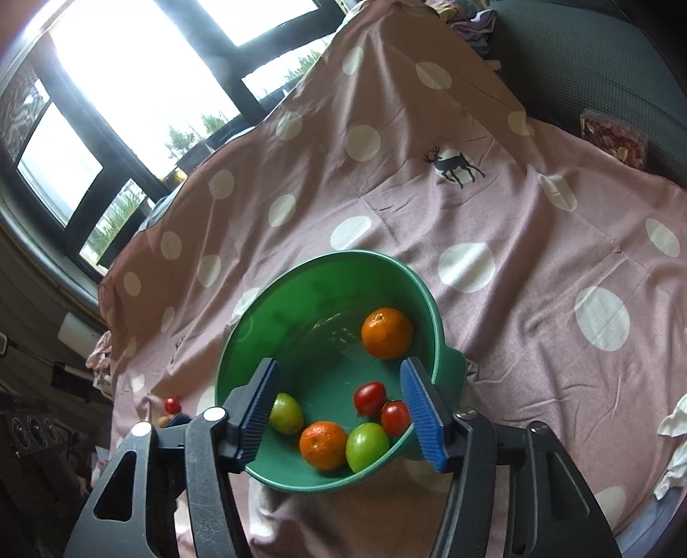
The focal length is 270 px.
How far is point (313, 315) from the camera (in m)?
0.29
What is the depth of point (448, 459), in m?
0.06
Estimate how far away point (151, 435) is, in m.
0.06
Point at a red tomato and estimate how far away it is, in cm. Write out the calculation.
Position in the image: (370, 396)
Endpoints: (353, 399), (386, 399)
Apparent size = 386 − 353 = 33 px
Physical size ≈ 2.7 cm
Distance from the camera = focal length × physical size / apparent size = 270 × 2.7 / 33 = 22.1 cm
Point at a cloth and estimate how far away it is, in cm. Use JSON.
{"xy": [552, 264], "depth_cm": 21.0}
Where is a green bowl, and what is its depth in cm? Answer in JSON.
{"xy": [306, 320], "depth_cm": 29.6}
